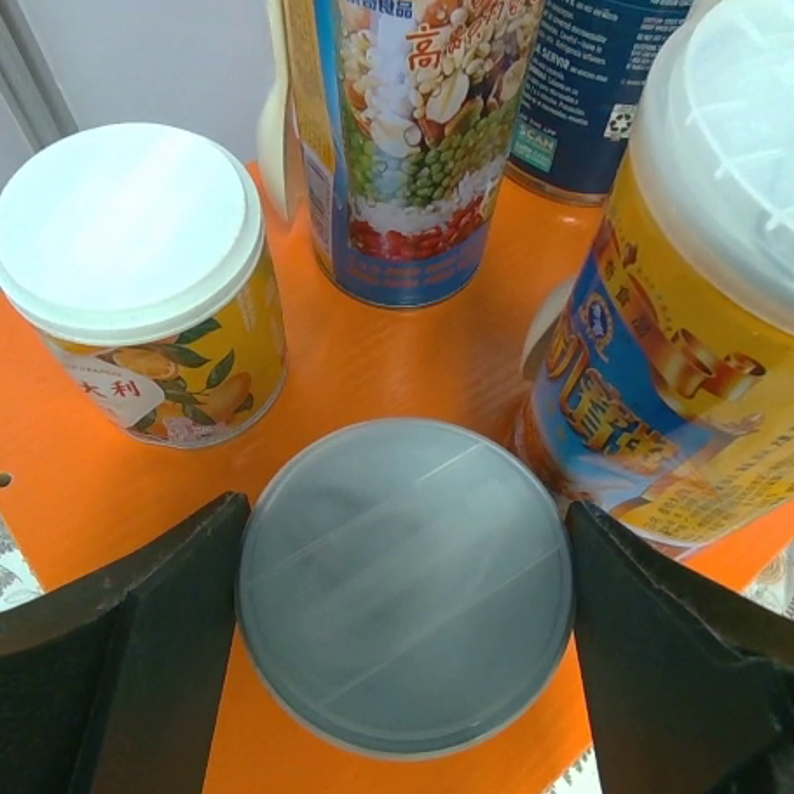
Adding atmospheric haze in post, where far objects fade toward gray, which of the dark blue can near (x=606, y=88) or the grey-lidded can near (x=405, y=594) would keep more of its original color?
Answer:
the grey-lidded can
If the items were listed from top to bottom as they appear in the image, would the short white-topped can near (x=126, y=243) come before the grey-lidded can near (x=405, y=594)?
Answer:
yes
If your gaze crosses the photo side to side and lands on the tall colourful tube later than the dark blue can near (x=606, y=88), which edge is it heading toward, right or left?
Answer:
left
Wiping the photo from its right edge toward its left edge, which gets reached sooner, the dark blue can near (x=606, y=88) or the tall colourful tube?
Answer:
the dark blue can
If a robot wrongly reported which side of the grey-lidded can near (x=405, y=594) the short white-topped can near (x=126, y=243) is on, what did it report, left or right?
Answer:
right
Suppose the frame gets spun around a half turn. Would the grey-lidded can near (x=405, y=594) then be to the right or left of the short white-topped can near (x=126, y=243)?
Answer:
left
